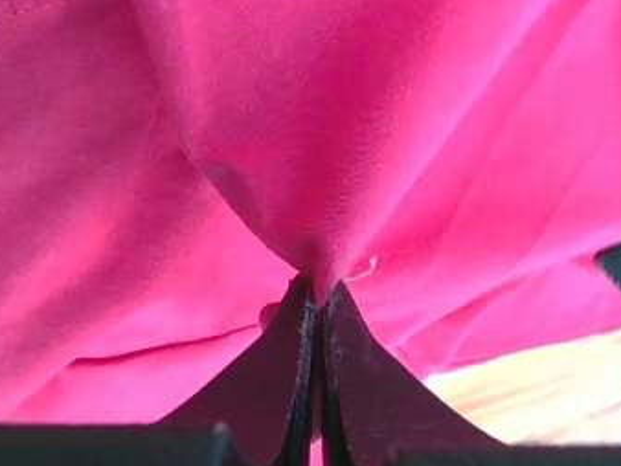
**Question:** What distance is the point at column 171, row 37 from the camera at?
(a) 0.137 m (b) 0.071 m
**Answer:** (a) 0.137 m

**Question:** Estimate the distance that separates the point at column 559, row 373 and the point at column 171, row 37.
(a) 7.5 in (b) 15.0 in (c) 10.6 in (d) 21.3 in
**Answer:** (b) 15.0 in

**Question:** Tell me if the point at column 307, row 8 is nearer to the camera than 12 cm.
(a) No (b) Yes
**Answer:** (a) No

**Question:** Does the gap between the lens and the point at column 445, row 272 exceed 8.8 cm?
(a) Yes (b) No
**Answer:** (a) Yes

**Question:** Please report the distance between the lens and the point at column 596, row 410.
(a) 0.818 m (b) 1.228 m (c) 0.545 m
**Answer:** (c) 0.545 m

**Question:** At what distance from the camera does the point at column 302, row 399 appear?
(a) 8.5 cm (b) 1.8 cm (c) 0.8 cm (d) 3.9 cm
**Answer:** (a) 8.5 cm

